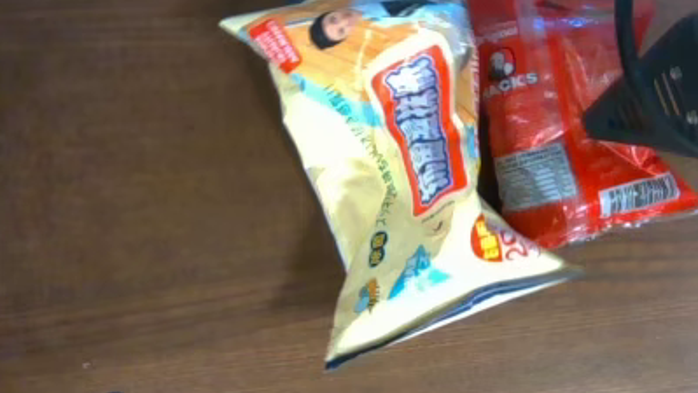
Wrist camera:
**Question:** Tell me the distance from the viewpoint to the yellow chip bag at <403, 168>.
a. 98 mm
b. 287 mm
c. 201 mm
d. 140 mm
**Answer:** b

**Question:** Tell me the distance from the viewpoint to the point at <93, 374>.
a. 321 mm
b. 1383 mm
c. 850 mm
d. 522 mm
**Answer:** a

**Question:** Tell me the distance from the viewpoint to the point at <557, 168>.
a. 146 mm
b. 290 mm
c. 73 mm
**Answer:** b

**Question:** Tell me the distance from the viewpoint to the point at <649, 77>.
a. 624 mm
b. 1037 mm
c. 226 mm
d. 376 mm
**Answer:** c

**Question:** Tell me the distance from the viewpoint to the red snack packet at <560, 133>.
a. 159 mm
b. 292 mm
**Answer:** b

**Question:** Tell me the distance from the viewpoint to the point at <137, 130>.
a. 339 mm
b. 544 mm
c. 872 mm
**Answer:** a

